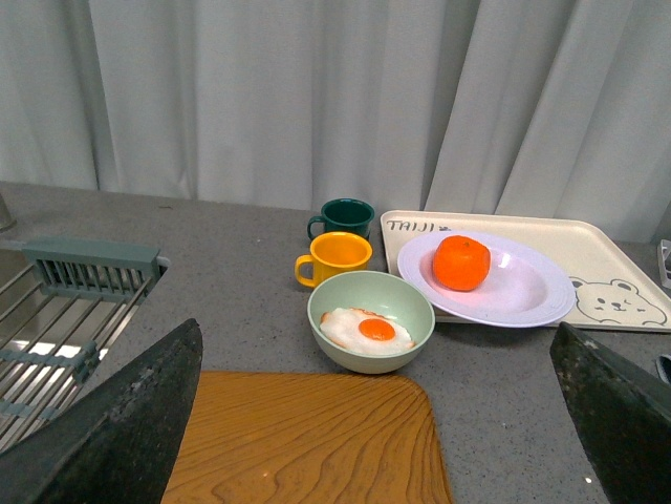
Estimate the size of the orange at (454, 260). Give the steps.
Physical size: about 7.1 cm
Edge pixels: (436, 251), (485, 276)
Apparent size = sqrt((485 - 436)^2 + (276 - 251)^2) = 55 px
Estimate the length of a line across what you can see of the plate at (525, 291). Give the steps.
Physical size: about 22.3 cm
Edge pixels: (399, 257), (575, 301)
Apparent size = sqrt((575 - 399)^2 + (301 - 257)^2) = 181 px
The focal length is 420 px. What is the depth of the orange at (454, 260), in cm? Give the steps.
Distance from the camera = focal length * physical size / apparent size = 420 * 7.1 / 55 = 54.2 cm
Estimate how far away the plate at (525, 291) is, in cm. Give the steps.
Distance from the camera = focal length * physical size / apparent size = 420 * 22.3 / 181 = 51.7 cm
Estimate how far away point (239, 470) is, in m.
0.334
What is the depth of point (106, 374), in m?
0.428
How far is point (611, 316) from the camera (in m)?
0.545
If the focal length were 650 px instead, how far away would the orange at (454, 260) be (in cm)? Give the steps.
Distance from the camera = focal length * physical size / apparent size = 650 * 7.1 / 55 = 83.9 cm
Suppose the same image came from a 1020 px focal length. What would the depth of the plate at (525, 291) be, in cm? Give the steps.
Distance from the camera = focal length * physical size / apparent size = 1020 * 22.3 / 181 = 125.7 cm
